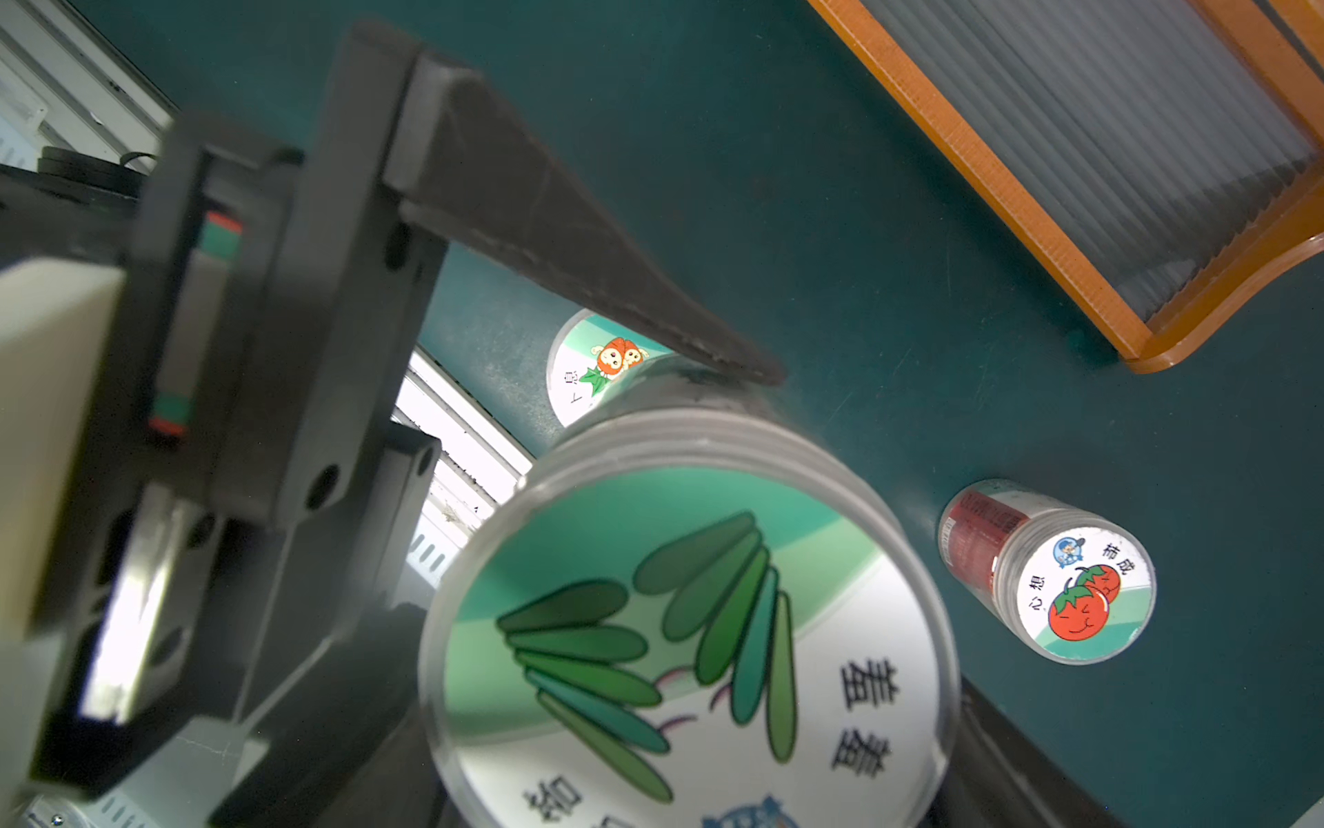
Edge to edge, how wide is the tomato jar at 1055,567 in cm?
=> 7.8 centimetres
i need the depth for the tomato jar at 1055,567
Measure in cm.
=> 27.2 centimetres
